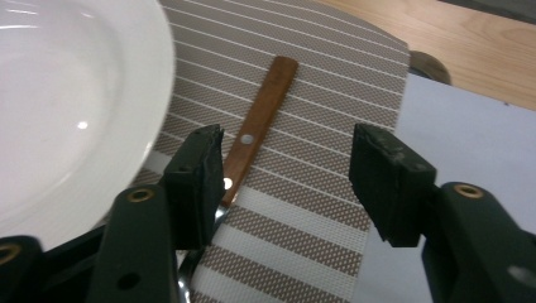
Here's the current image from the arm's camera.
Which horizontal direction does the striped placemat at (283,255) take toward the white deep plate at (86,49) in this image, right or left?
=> Left.
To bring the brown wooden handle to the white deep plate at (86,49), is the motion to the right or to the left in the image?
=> Left.
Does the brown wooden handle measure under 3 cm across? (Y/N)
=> Y.
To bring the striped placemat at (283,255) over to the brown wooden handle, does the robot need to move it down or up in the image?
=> Up.
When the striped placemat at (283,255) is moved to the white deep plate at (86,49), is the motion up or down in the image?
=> Up.
